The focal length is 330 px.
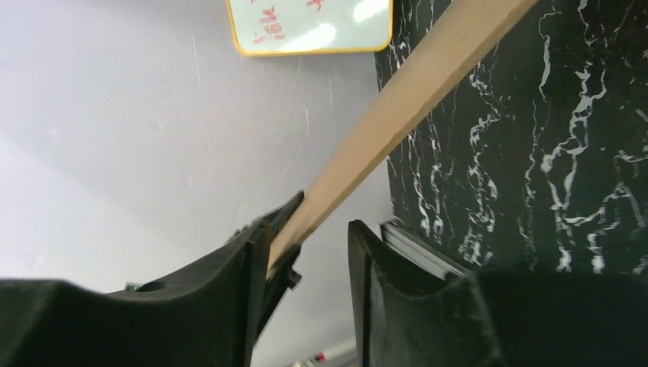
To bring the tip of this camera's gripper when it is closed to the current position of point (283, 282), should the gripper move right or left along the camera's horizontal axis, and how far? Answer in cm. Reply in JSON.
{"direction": "left", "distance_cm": 3.1}

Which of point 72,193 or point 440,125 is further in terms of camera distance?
point 72,193

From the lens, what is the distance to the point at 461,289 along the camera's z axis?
0.04 m

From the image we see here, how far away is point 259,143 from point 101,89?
0.902 feet

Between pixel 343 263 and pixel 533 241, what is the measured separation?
1.473ft

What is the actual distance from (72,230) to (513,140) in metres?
0.70

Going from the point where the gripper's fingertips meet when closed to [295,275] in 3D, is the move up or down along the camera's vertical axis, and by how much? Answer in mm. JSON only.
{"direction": "down", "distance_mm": 75}

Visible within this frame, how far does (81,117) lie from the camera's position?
54.1 centimetres

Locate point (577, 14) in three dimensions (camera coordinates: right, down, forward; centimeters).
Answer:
(22.6, -15.4, 29.3)

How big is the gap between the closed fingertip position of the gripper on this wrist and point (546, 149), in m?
0.33

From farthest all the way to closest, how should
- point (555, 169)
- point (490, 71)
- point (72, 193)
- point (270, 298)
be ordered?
point (72, 193), point (490, 71), point (555, 169), point (270, 298)

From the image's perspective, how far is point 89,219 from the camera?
581 mm

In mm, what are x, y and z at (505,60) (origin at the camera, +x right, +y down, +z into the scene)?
(205, -143, 372)

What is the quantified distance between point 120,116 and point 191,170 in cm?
14.6

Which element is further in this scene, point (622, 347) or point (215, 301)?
point (215, 301)

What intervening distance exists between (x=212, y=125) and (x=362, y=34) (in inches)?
12.23

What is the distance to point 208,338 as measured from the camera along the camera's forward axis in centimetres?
6.6

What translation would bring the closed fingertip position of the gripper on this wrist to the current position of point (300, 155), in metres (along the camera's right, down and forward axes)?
(-0.041, -0.082, 0.534)

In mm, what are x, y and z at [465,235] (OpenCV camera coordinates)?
(220, 75, 514)

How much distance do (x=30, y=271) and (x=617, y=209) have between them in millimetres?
836

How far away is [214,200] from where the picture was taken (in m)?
0.65

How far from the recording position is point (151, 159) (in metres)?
0.59

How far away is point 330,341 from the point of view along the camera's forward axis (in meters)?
0.82

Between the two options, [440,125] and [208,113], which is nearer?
[440,125]

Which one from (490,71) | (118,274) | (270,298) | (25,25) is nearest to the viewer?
(270,298)

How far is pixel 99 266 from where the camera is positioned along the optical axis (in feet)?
1.98

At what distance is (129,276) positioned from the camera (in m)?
0.63
